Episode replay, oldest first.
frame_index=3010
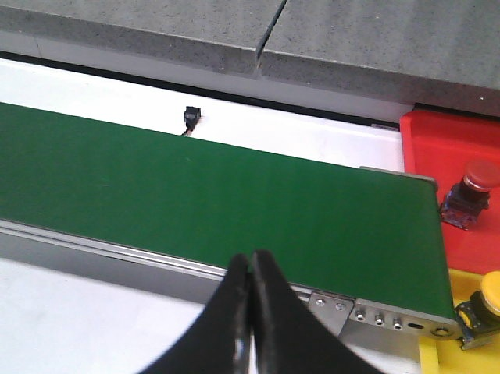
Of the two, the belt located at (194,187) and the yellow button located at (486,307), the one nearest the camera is the yellow button.
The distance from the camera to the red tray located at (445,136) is 522 millimetres.
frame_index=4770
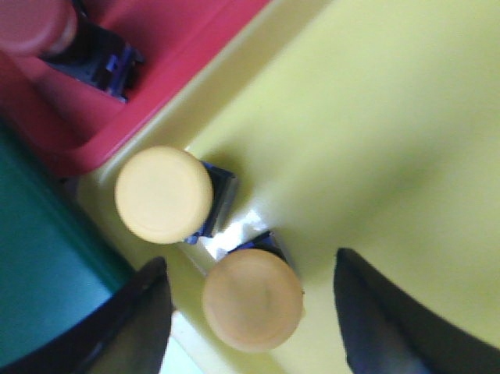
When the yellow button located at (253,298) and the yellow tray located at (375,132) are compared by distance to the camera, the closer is the yellow button.
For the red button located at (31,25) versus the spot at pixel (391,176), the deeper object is the spot at pixel (391,176).
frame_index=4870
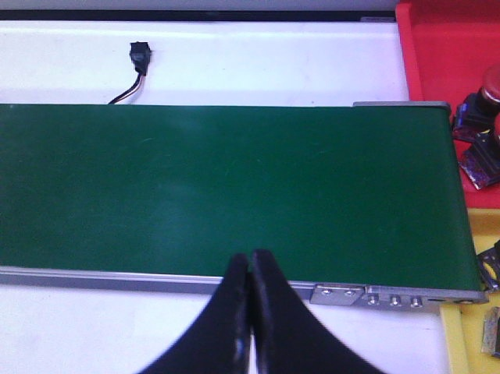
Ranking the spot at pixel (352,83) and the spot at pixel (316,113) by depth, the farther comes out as the spot at pixel (352,83).
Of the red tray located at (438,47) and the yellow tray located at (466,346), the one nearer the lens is the yellow tray.
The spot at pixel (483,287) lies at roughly 249 millimetres from the camera.
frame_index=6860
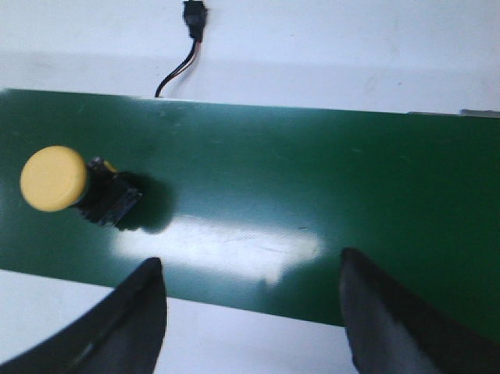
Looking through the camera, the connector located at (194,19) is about 369 millimetres away.
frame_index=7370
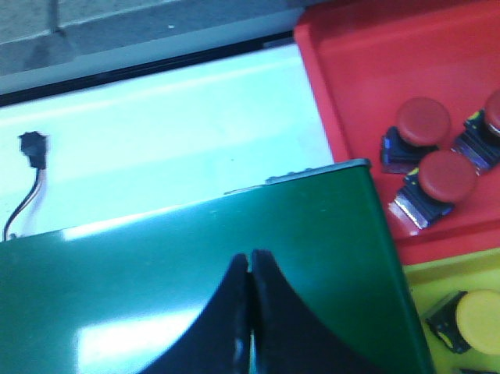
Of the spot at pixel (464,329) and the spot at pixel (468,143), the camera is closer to the spot at pixel (464,329).
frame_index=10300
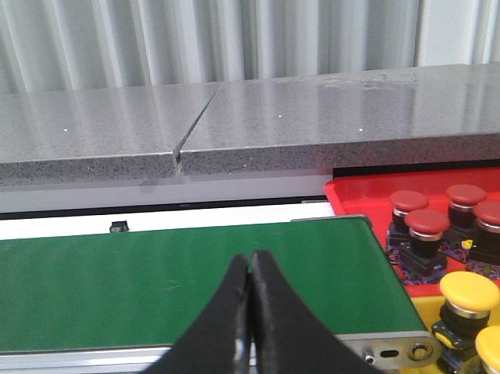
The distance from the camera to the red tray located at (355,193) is 545 millimetres.
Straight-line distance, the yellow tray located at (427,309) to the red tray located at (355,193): 240 millimetres.
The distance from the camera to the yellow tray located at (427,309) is 322 millimetres.
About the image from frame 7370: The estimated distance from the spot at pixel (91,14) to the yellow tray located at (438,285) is 357 millimetres.
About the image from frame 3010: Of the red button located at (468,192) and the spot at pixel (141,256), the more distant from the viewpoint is the red button located at (468,192).
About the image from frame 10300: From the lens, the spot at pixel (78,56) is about 1030 millimetres away.
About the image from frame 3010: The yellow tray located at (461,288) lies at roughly 361 millimetres from the camera.
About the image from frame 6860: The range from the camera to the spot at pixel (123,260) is 269 millimetres.
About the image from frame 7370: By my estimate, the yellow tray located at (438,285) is 303 millimetres from the camera.
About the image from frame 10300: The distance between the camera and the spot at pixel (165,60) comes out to 1040 millimetres.
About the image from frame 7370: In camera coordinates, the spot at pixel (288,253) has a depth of 263 millimetres.
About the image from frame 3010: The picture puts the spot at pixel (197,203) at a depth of 352 millimetres.
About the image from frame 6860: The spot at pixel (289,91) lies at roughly 348 millimetres from the camera.
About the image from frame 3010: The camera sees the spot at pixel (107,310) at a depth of 352 millimetres.
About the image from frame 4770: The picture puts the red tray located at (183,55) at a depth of 193 millimetres.
